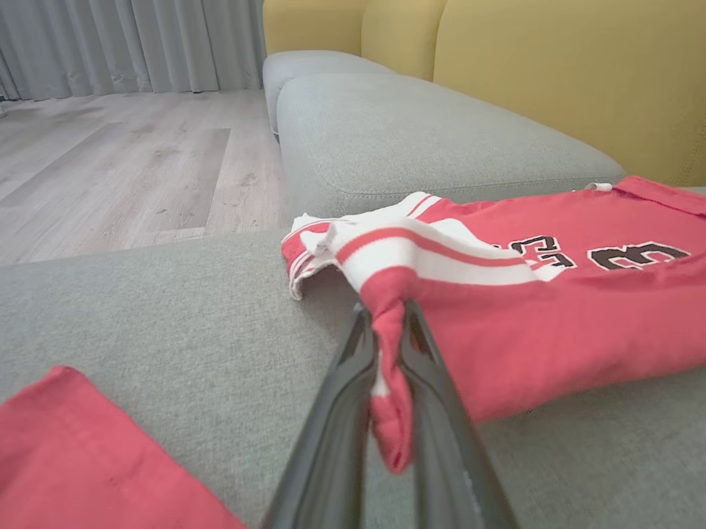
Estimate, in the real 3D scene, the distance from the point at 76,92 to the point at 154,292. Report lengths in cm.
Measured point to point, the point at 76,92 and the point at 154,292 are 366.0cm apart.
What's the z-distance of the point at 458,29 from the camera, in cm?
The point at 458,29 lies at roughly 120.0cm from the camera.
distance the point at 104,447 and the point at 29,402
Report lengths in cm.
Taking depth into account, the point at 104,447 and the point at 29,402 are 4.2cm apart.
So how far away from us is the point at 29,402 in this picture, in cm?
From the lens, the point at 29,402 is about 14.9cm away.
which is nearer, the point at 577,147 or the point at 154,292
Between the point at 154,292 and the point at 577,147, the nearer to the camera turns out to be the point at 154,292.
